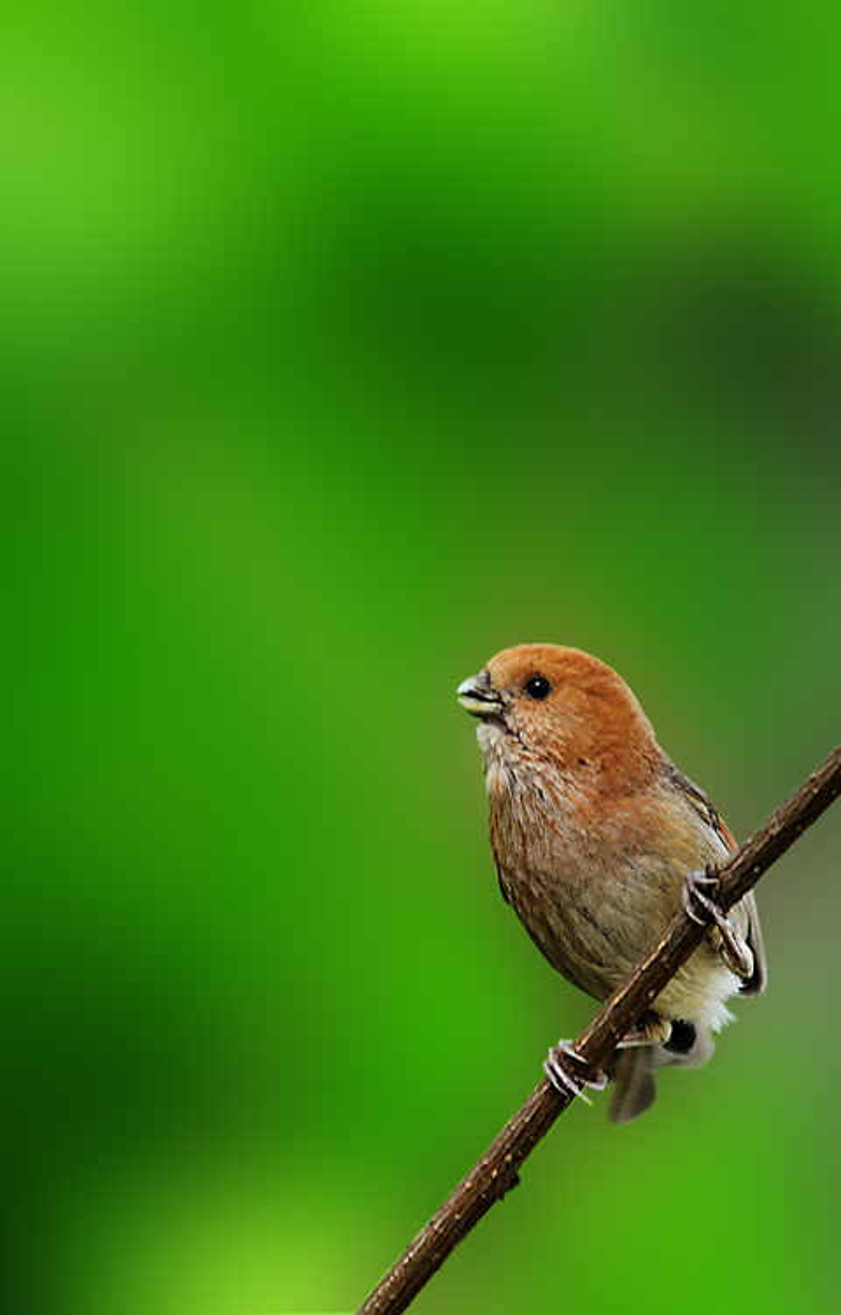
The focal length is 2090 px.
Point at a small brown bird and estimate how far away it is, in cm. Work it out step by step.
Location: (605, 854)
Edges: (521, 644), (689, 1065)
Span in pixels = √((689 − 521)² + (1065 − 644)²) = 453 px
Physical span ≈ 7.8 cm
Distance from the camera = focal length × physical span ÷ span in pixels = 2090 × 7.8 ÷ 453 = 36.0 cm
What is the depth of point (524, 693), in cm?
36.1
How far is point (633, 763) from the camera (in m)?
0.37
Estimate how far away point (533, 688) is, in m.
0.36
